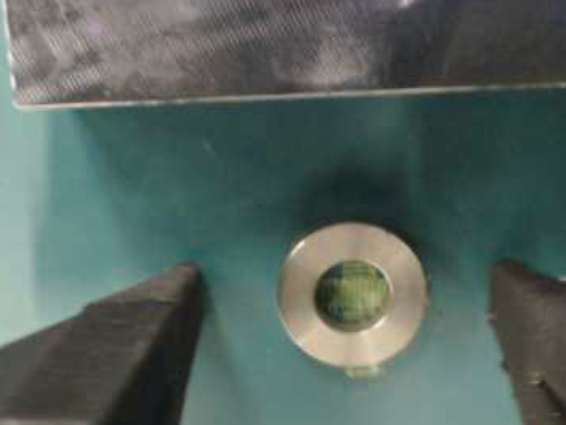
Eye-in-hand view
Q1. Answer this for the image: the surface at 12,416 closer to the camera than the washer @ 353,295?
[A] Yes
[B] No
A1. A

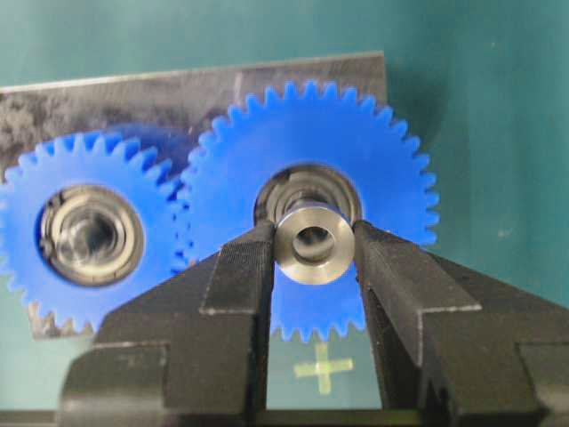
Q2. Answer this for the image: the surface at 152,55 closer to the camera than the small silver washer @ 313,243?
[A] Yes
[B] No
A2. B

